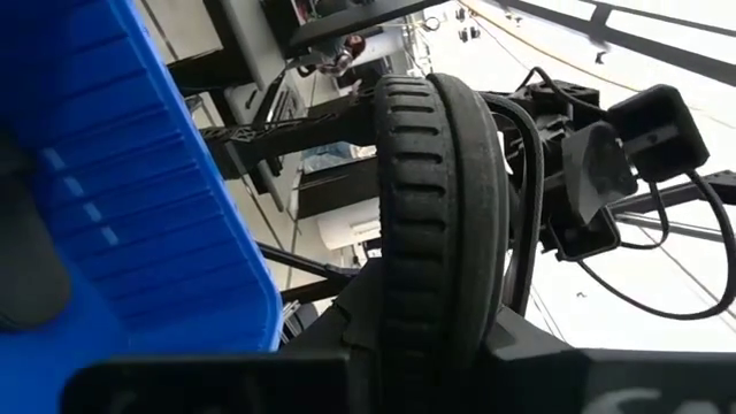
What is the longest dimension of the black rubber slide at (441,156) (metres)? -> 0.064
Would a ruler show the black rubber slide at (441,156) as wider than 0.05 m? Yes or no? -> no
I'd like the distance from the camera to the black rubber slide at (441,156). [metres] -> 0.071
